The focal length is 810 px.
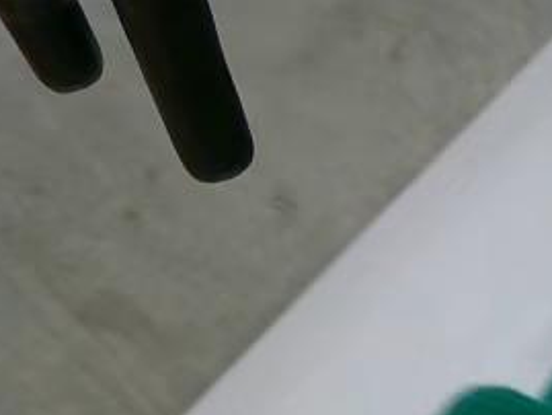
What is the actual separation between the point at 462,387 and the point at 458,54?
55.7 centimetres

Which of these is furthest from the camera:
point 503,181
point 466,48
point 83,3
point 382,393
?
point 466,48

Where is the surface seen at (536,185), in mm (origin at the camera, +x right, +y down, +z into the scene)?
(172, -15, 518)

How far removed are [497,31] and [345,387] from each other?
545 millimetres

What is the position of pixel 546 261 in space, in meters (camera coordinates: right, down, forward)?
(0.143, 0.028, 0.410)

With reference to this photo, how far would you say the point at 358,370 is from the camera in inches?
18.55

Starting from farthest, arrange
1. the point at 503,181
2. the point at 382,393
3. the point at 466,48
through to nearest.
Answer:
the point at 466,48 > the point at 503,181 > the point at 382,393

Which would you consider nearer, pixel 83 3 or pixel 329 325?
pixel 329 325

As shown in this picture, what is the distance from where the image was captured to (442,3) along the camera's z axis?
852mm

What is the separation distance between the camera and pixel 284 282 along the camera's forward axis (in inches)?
28.88

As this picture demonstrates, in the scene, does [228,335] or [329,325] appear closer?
[329,325]

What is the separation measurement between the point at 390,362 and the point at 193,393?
28.1 cm

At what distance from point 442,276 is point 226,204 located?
269 mm

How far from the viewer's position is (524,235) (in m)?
0.46

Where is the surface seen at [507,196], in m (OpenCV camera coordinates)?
(0.160, -0.008, 0.544)

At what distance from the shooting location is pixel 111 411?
660 millimetres

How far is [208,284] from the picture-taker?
2.320 ft

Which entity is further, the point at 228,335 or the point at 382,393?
the point at 228,335

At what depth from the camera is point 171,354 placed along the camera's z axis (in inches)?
27.01

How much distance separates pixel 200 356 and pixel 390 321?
0.789 ft

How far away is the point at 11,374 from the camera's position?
638mm

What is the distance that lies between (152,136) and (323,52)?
19.0 cm

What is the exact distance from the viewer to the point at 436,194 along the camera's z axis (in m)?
0.70
